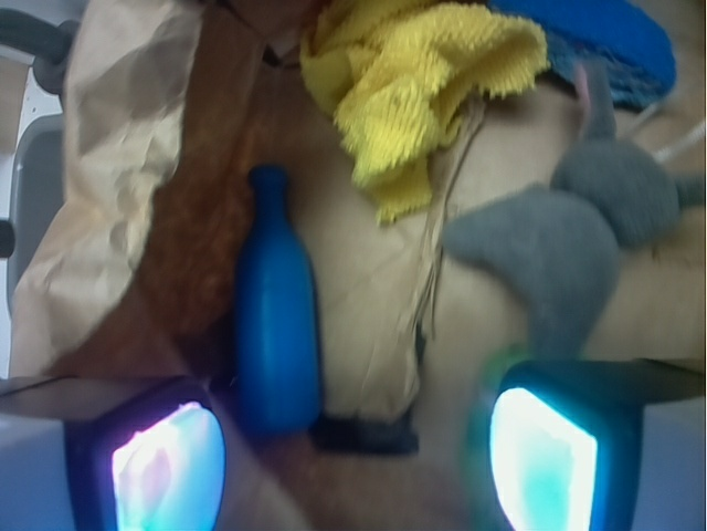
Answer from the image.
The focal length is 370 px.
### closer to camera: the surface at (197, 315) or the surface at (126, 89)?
the surface at (126, 89)

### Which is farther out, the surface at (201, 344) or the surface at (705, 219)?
the surface at (201, 344)

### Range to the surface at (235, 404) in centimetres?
15.5 centimetres

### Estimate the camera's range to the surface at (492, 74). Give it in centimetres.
11.7 centimetres

